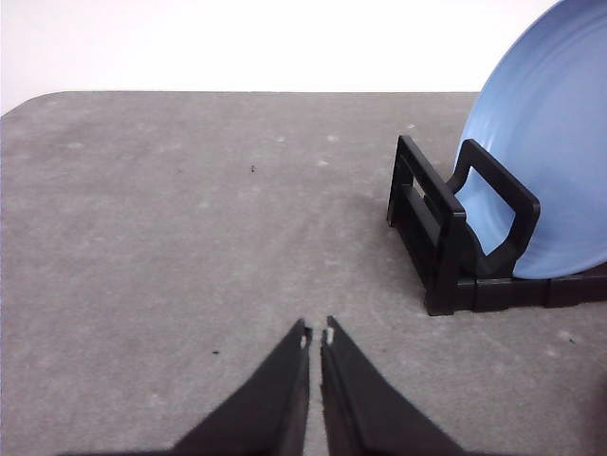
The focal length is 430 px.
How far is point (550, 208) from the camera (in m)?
0.303
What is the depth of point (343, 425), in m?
0.080
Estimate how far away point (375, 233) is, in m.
0.365
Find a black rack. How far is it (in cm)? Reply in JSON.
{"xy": [465, 279], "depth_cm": 28.4}
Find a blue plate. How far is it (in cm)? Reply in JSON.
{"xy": [538, 116], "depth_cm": 33.5}
